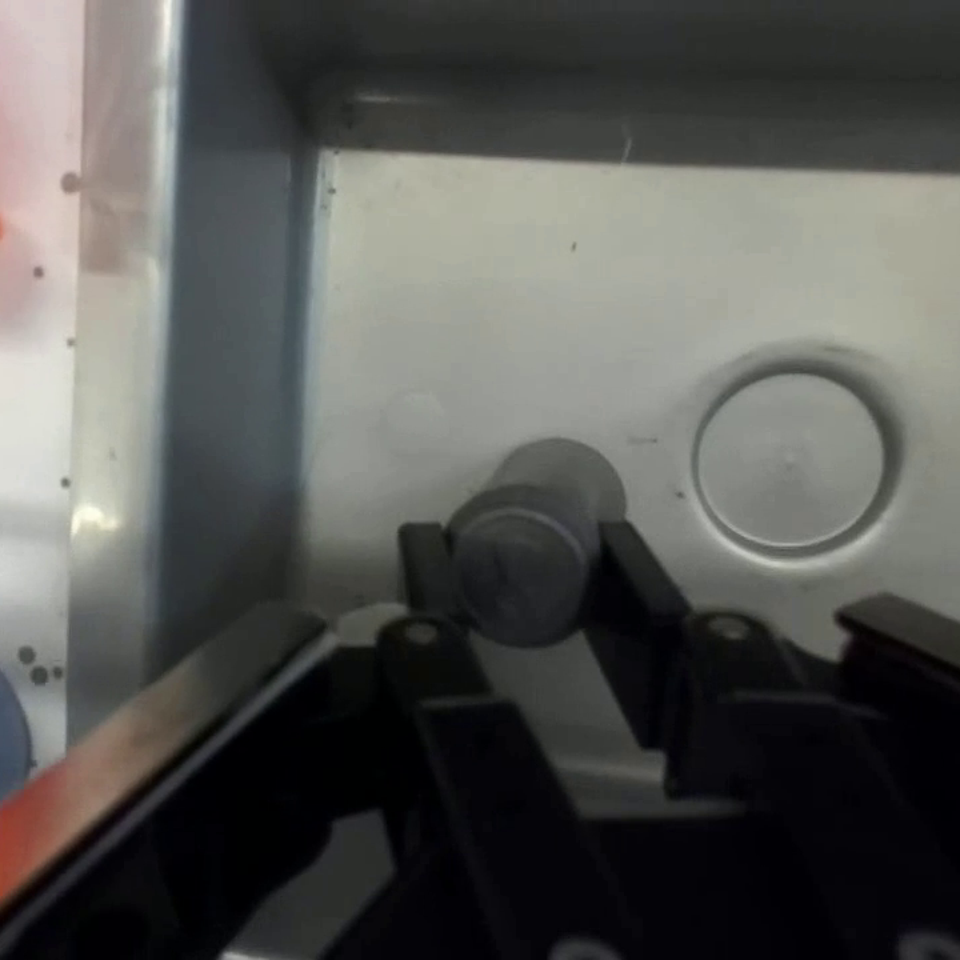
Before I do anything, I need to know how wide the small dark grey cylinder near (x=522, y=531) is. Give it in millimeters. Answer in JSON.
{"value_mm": 24}

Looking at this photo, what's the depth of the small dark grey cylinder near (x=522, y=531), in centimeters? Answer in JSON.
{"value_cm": 16.0}

